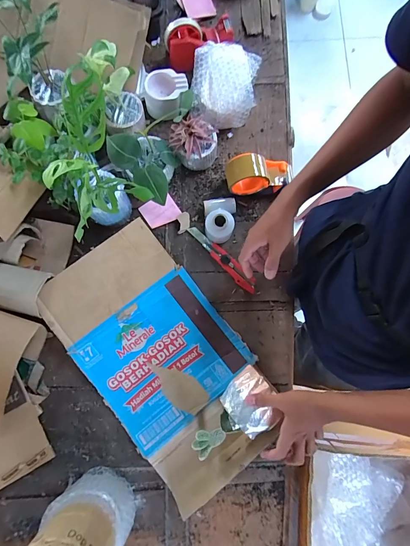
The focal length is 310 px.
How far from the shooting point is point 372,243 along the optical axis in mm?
398

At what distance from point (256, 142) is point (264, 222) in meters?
0.313

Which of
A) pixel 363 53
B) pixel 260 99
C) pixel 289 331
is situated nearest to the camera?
pixel 289 331

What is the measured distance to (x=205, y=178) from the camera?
714 mm

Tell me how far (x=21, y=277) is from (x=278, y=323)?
0.517m

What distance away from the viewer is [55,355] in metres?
0.625

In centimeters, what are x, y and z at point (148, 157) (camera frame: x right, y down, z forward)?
(-11.9, -24.5, 65.1)

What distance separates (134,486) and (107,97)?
2.543 feet

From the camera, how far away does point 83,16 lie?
2.152 ft

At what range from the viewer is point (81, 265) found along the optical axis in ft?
2.036

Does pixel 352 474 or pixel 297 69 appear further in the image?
pixel 297 69

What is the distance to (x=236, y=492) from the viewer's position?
0.584 meters

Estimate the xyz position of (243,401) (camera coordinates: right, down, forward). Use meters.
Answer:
(0.065, 0.219, 0.525)

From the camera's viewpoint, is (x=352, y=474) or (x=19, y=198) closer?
(x=19, y=198)

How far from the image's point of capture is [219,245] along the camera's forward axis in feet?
2.183

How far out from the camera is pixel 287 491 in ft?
1.930

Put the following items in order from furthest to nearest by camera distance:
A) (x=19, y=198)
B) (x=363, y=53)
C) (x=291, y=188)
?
1. (x=363, y=53)
2. (x=19, y=198)
3. (x=291, y=188)

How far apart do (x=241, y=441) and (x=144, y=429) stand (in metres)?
0.186

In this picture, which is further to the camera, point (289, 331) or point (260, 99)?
point (260, 99)

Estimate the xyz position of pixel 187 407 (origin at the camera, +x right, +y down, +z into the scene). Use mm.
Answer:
(-34, 263, 599)

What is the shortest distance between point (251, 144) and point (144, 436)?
0.674 meters

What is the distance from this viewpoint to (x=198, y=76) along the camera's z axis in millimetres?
680

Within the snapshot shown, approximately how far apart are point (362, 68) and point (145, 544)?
81.76 inches
